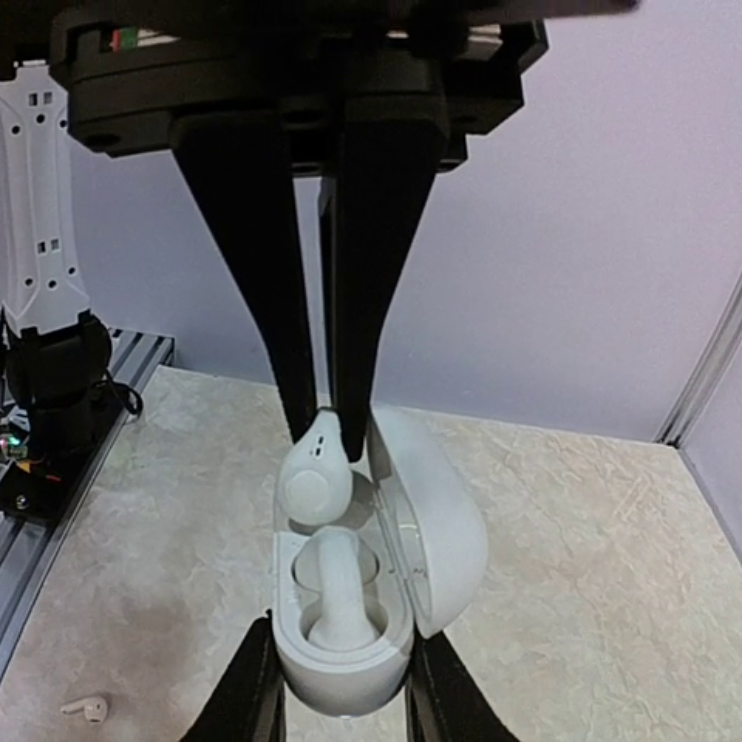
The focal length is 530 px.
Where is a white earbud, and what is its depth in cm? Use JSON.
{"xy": [316, 475], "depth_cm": 10.4}
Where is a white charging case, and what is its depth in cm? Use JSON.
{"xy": [422, 526], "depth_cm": 8.4}
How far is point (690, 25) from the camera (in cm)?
40.1
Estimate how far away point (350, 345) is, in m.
0.106
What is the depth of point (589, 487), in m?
0.544
